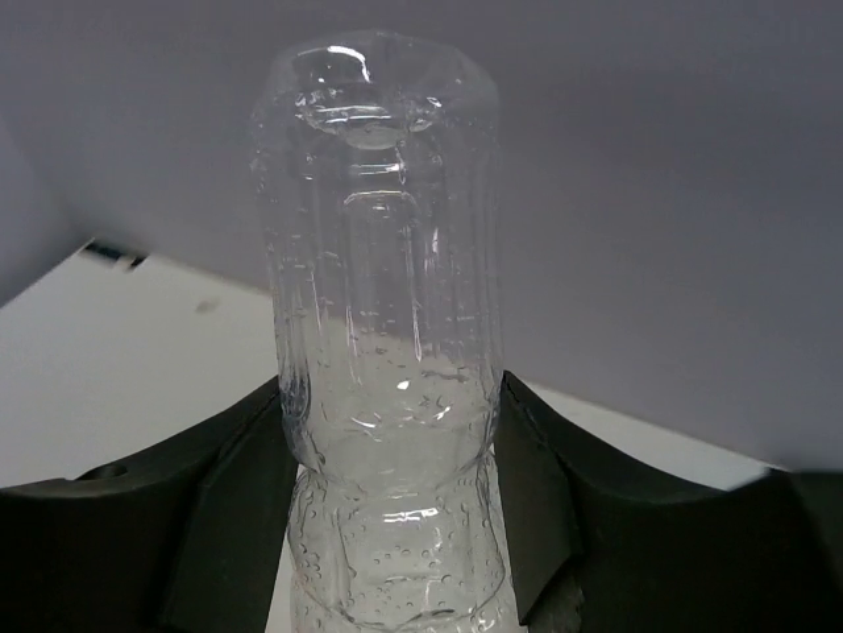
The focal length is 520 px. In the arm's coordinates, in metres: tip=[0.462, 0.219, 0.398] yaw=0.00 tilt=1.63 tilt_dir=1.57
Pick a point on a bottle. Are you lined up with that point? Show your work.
Bottle: at (376, 488)
Spot straight below the gripper: (404, 452)
Offset right in the image ≈ -0.010 m
Offset up in the image ≈ -0.009 m
Image right, in the arm's axes = (cos(yaw), sin(yaw)) = (cos(0.00), sin(0.00)) = (1.000, 0.000)
Image up, in the arm's axes = (-sin(yaw), cos(yaw)) = (0.000, 1.000)
Move = offset right * image right + offset up * image up = -0.010 * (1.000, 0.000) + (-0.009) * (0.000, 1.000) = (-0.010, -0.009) m
Goal = tip + move = (0.462, 0.219) + (-0.010, -0.009) = (0.452, 0.210) m
Distance to move = sqrt((-0.010)^2 + (-0.009)^2) = 0.013 m
Lined up (within 0.02 m)? 0.013 < 0.02, so yes
